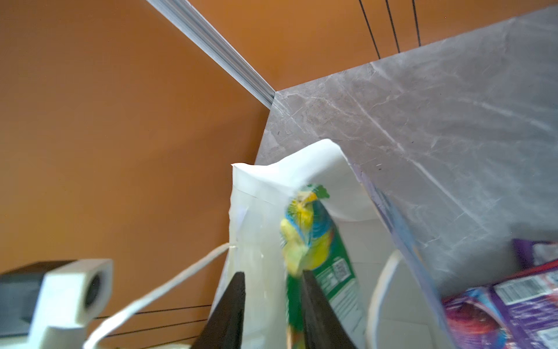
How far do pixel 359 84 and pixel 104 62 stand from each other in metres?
0.54

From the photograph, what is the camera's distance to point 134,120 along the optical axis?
1.379ft

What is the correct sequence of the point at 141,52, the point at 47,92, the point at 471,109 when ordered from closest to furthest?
1. the point at 471,109
2. the point at 47,92
3. the point at 141,52

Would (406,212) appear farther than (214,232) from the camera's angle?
No

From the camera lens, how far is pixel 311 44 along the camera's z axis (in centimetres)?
45.7

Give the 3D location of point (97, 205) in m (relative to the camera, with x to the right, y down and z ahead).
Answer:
(-0.345, 0.068, 0.386)

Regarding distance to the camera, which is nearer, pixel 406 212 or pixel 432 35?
pixel 406 212

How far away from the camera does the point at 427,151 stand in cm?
32.2

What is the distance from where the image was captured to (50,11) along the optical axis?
13.01 inches

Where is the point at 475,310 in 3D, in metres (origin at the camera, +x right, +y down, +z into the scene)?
(0.222, 0.144, 0.214)

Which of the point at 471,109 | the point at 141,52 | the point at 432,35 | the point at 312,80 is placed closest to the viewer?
the point at 471,109

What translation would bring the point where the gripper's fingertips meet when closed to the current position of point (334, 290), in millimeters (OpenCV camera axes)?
(52, 44, 67)

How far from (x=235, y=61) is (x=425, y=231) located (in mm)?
567

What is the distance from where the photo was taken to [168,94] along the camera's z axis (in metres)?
0.47

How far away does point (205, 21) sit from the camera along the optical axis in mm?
480

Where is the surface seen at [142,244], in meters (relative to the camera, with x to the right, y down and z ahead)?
(-0.292, 0.159, 0.443)

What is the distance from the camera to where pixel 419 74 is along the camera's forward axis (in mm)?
373

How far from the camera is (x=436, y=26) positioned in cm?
35.2

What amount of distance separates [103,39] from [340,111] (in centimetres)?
50.6

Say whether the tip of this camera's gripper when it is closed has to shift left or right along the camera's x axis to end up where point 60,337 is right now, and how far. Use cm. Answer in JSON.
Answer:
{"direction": "left", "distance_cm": 12.2}

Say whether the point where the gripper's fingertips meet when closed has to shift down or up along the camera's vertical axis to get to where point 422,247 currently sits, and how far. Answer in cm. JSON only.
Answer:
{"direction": "down", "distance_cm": 5.6}

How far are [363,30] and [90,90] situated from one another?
0.54 m

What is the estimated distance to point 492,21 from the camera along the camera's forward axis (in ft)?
1.05

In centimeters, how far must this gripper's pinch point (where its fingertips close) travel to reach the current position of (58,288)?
12.2

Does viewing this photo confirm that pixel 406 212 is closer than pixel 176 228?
Yes

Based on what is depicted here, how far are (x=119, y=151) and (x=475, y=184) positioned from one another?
2.023 ft

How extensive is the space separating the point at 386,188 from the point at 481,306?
0.17 metres
